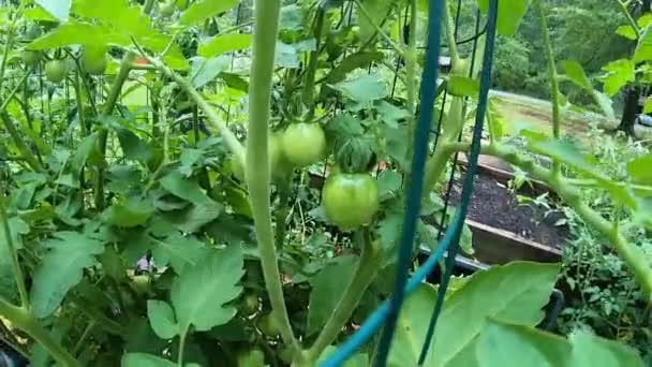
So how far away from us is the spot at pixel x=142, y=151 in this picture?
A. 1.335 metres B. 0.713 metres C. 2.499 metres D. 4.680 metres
A
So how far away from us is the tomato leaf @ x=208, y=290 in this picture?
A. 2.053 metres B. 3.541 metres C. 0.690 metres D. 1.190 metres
D
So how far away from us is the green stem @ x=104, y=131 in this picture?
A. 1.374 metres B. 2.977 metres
A
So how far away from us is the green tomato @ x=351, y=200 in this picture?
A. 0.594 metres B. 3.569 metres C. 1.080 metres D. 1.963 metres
C
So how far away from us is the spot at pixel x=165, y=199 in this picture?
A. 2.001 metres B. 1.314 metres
B
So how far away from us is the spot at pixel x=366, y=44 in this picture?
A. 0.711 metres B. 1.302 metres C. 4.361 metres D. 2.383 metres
B
